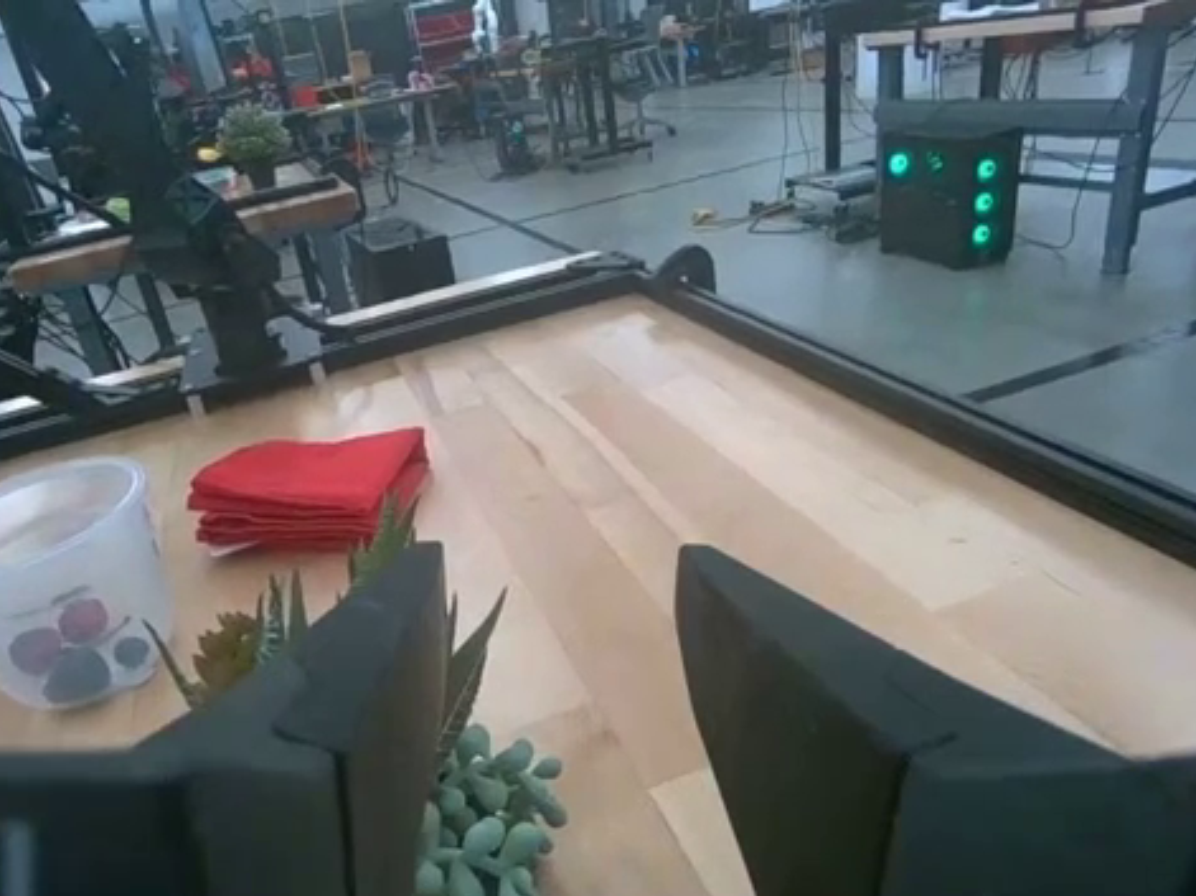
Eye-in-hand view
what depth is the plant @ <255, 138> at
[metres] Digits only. 2.396
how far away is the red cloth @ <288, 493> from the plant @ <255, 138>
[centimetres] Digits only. 221.8
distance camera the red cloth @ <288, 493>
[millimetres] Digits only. 476
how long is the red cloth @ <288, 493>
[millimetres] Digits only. 138
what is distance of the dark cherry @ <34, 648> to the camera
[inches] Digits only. 13.9
